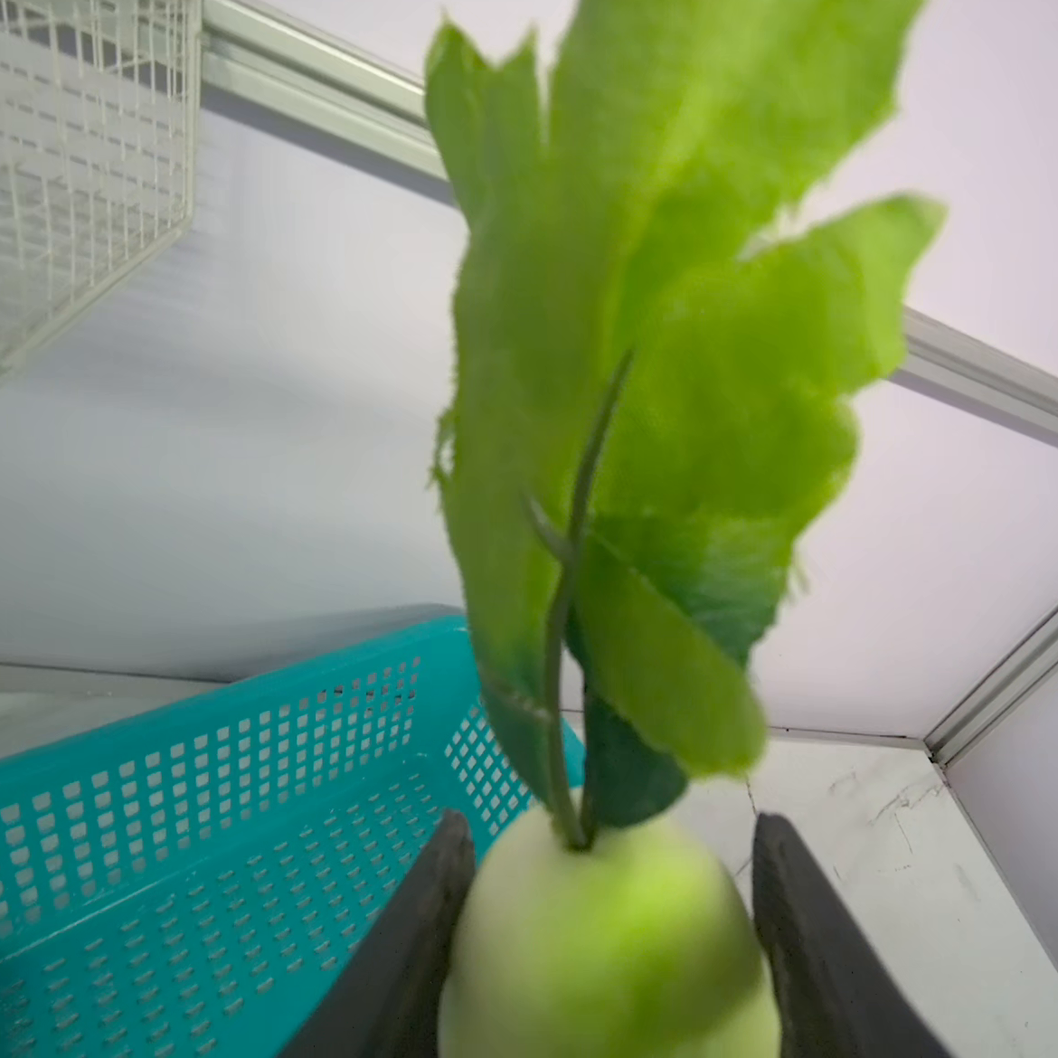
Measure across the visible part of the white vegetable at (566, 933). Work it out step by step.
Physical size: about 3.8 cm
Opposite edges: (458, 933), (753, 933)
Size in pixels = 753 - 458 = 295 px
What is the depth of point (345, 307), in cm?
33.0
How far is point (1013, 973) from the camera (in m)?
0.534
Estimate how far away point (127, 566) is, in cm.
39.4
